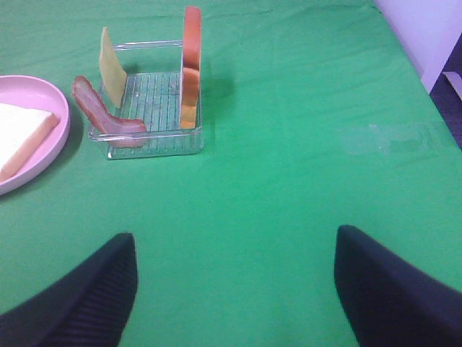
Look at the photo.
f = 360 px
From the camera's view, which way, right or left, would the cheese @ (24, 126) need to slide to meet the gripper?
Right.
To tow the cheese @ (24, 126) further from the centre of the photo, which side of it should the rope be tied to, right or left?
Left.
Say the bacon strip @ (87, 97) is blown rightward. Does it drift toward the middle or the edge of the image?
The middle.
